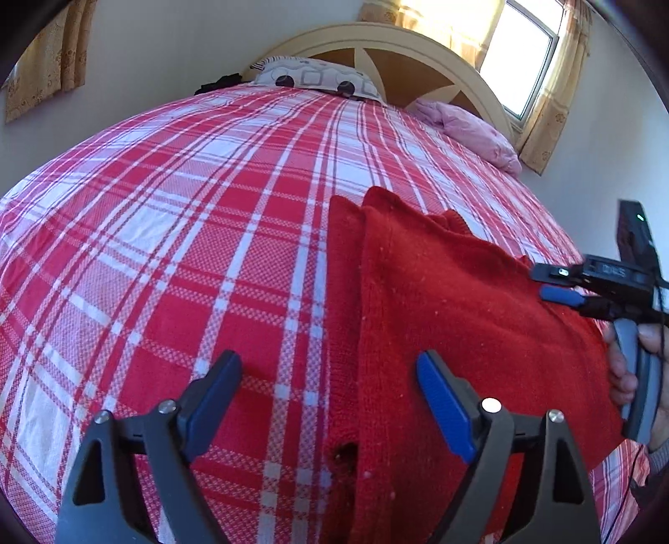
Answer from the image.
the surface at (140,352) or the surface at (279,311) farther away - the surface at (279,311)
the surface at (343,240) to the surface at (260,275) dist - 6 centimeters
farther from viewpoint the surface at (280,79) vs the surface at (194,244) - the surface at (280,79)
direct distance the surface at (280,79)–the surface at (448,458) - 118 centimeters
